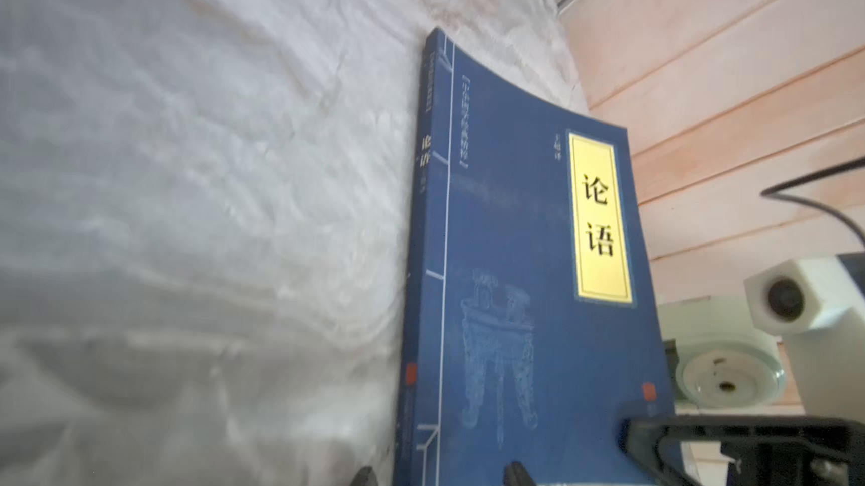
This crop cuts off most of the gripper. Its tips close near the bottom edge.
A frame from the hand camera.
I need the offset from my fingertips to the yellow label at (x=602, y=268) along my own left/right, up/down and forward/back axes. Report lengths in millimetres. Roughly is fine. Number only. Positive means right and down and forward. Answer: (85, -16, 101)
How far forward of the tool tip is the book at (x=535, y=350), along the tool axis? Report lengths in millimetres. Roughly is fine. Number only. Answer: 53
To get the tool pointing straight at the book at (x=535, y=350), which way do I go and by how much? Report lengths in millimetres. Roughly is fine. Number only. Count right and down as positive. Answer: (40, -1)
